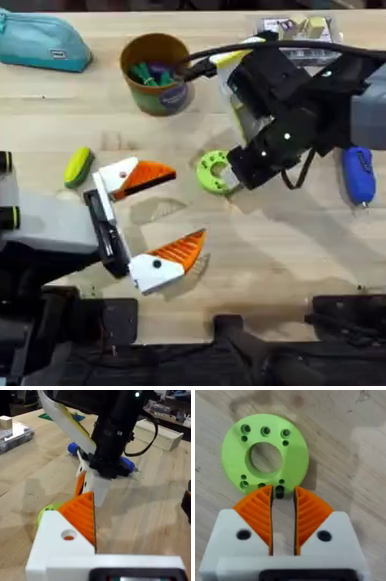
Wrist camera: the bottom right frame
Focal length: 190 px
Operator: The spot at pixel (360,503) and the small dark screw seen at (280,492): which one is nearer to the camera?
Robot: That's the small dark screw seen at (280,492).
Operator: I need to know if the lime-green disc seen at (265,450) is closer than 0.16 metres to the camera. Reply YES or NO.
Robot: NO
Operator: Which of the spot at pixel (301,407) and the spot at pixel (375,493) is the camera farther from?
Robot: the spot at pixel (375,493)
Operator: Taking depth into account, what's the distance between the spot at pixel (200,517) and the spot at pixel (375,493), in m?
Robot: About 0.214 metres.
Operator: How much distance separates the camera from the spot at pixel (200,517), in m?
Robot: Maybe 0.241 metres.
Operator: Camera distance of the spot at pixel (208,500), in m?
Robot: Around 0.231 metres.
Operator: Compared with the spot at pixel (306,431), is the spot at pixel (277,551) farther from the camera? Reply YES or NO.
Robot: YES
